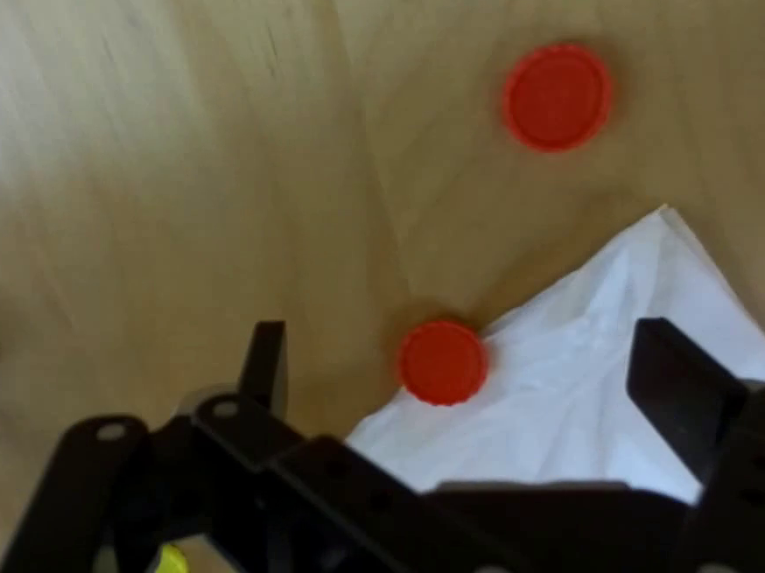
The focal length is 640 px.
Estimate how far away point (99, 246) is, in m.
0.22
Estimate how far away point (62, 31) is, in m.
0.19
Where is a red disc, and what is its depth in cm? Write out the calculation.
Pixel: (442, 362)
Edge pixels: (396, 362), (488, 362)
Size in pixels = 488 - 396 = 92 px
Real size ≈ 3.2 cm
Depth = focal length · real size / size in pixels = 640 · 3.2 / 92 = 22.3 cm
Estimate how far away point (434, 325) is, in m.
0.22
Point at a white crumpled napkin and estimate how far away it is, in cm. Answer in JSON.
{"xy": [592, 406], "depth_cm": 23.7}
